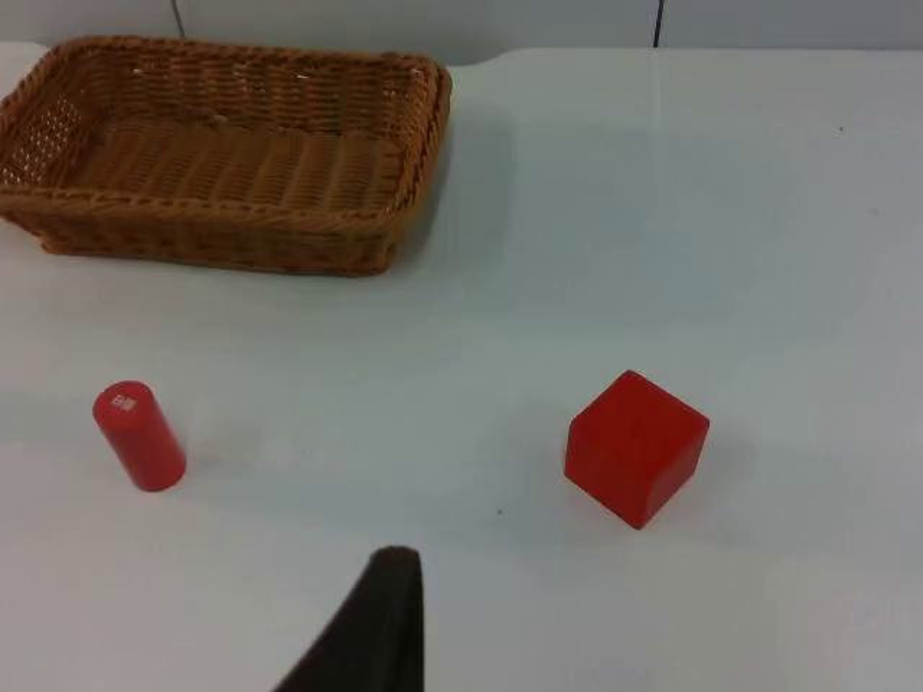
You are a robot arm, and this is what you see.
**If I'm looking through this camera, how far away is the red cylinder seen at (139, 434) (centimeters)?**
Roughly 43.3 cm from the viewpoint.

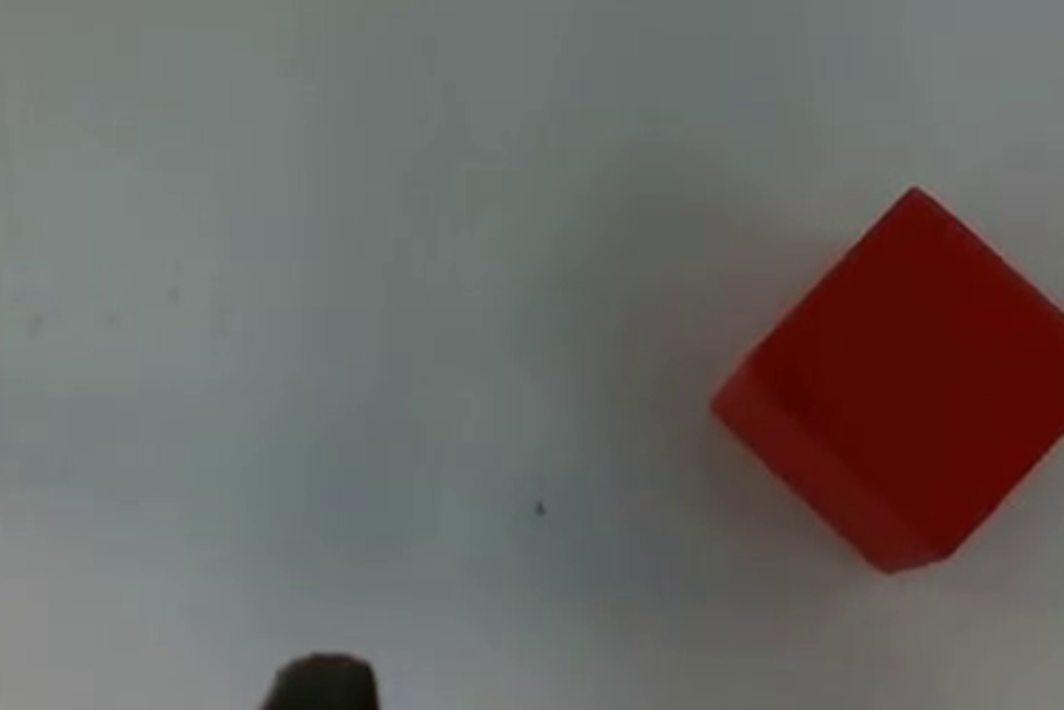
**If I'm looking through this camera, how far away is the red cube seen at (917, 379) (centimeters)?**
Roughly 31.0 cm from the viewpoint.

